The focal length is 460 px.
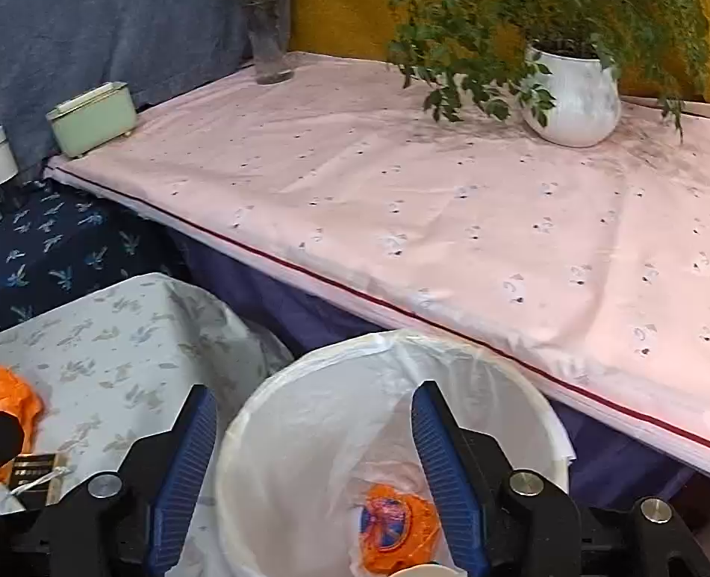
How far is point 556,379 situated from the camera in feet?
1.068

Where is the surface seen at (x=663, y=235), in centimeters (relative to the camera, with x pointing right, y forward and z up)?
(34.0, 42.4, 5.6)

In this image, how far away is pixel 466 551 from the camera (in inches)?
2.94

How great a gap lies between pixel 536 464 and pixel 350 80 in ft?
2.972

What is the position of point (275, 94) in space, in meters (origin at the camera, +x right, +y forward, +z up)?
(-0.172, 0.956, 0.432)

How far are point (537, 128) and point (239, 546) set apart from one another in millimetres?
634

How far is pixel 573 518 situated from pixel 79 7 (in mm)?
1202

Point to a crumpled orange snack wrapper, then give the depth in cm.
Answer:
(397,534), 44.8 cm

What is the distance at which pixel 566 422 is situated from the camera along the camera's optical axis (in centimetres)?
33.9

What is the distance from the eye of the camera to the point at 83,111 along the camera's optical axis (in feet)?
2.588

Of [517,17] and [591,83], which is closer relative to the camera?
[591,83]

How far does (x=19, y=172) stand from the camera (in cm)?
87.1

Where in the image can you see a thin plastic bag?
[266, 527]

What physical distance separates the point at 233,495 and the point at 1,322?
0.633 metres

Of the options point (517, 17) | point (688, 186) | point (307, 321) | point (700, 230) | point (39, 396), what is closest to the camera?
point (39, 396)

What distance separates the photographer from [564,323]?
0.350 m

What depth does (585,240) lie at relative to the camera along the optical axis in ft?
1.418

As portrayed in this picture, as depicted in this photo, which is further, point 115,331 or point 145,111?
point 145,111

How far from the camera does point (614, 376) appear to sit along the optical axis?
0.990ft
